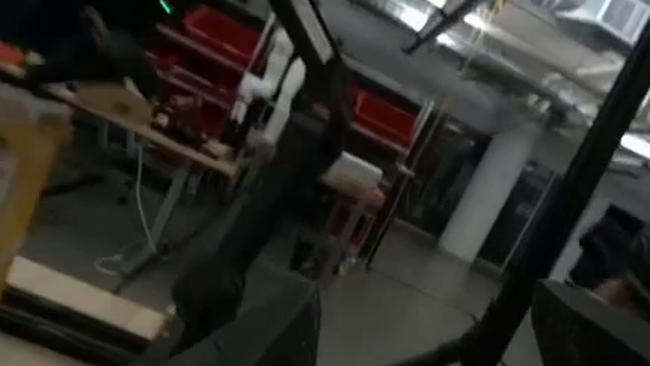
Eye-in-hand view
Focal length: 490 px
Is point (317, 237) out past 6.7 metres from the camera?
nope
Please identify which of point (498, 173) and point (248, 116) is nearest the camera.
point (248, 116)
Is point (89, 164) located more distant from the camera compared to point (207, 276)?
yep
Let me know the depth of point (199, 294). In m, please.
about 0.62 metres
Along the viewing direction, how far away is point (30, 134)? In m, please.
about 0.56 metres
